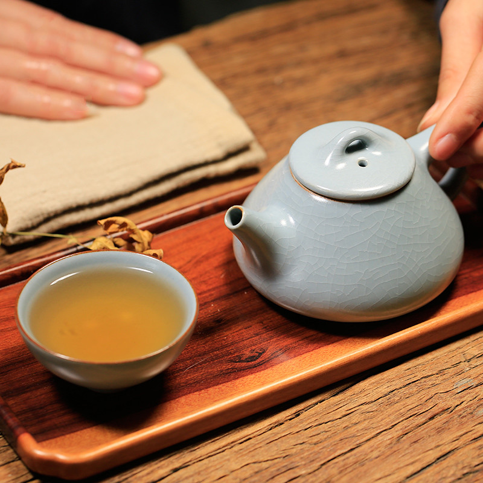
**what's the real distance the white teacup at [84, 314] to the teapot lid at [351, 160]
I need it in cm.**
Straight line: 12.6 cm.

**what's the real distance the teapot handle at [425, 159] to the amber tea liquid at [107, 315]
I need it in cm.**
Straight line: 15.9 cm.

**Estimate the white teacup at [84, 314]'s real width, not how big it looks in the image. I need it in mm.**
Maybe 71 mm.

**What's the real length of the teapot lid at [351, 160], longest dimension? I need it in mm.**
Looks like 53 mm.

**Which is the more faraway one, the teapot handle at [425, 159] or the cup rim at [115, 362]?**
That's the teapot handle.

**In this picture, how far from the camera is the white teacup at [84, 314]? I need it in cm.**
Maybe 34.3 cm.

